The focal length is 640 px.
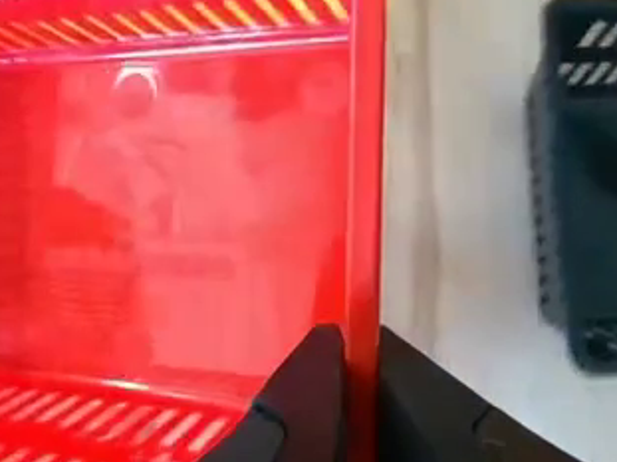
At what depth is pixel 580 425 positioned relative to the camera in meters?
0.235

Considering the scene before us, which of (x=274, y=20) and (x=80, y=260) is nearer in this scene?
(x=274, y=20)

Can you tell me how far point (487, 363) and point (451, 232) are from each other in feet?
0.164

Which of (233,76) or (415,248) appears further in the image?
(415,248)

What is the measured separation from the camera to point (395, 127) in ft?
0.805

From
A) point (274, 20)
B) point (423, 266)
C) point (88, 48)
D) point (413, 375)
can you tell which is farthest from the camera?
point (423, 266)

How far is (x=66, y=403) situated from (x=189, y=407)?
3.6cm

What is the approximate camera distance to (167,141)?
0.182 metres

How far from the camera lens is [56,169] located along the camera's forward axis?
194mm

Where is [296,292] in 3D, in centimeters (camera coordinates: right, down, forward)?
(-0.3, 1.6, 16.9)

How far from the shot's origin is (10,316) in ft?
0.653

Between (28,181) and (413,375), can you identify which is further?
(28,181)

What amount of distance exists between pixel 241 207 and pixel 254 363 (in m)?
0.042

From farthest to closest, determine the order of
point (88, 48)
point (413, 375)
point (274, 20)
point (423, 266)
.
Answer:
point (423, 266) → point (88, 48) → point (274, 20) → point (413, 375)

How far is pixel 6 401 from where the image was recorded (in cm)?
18.2

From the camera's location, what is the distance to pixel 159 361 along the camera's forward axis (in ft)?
0.596

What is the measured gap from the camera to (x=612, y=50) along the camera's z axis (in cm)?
21.8

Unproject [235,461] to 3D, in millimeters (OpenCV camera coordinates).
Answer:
(-7, 22, 62)

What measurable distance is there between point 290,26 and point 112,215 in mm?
74

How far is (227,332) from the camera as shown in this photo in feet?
0.575

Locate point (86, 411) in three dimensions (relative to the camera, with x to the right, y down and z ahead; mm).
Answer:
(-61, 50, 175)

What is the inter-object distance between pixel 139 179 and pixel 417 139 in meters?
0.110

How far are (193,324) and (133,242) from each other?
1.17 inches
